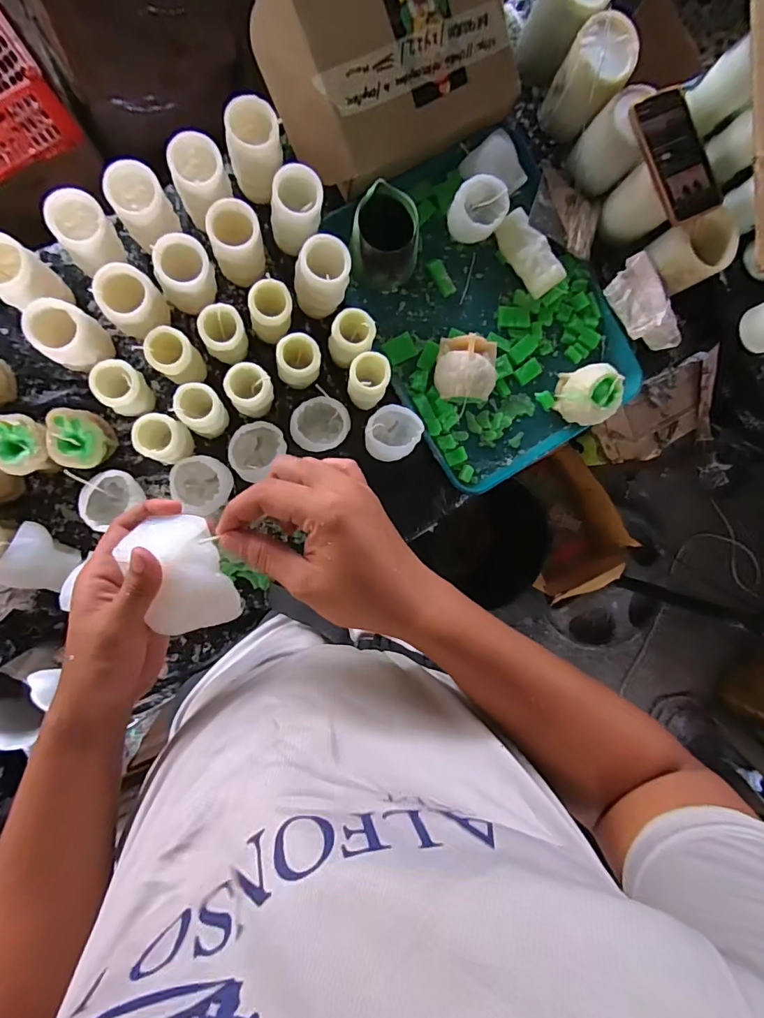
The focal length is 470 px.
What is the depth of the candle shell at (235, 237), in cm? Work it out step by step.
Edge pixels: (223, 199), (250, 286)
Actual size ≈ 11.0 cm
Apparent size = √((250 - 223)² + (286 - 199)²) = 91 px
Distance = focal length × actual size / apparent size = 470 × 11.0 / 91 = 56.8 cm
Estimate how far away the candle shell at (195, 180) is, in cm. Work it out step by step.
Edge pixels: (173, 137), (204, 230)
Actual size ≈ 11.6 cm
Apparent size = √((204 - 173)² + (230 - 137)²) = 98 px
Distance = focal length × actual size / apparent size = 470 × 11.6 / 98 = 55.6 cm
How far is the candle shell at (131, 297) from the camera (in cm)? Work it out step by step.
Edge pixels: (102, 267), (153, 329)
Actual size ≈ 9.7 cm
Apparent size = √((153 - 102)² + (329 - 267)²) = 80 px
Distance = focal length × actual size / apparent size = 470 × 9.7 / 80 = 57.0 cm
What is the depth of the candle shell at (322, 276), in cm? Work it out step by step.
Edge pixels: (327, 233), (317, 320)
Actual size ≈ 11.1 cm
Apparent size = √((327 - 317)² + (320 - 233)²) = 88 px
Distance = focal length × actual size / apparent size = 470 × 11.1 / 88 = 59.3 cm
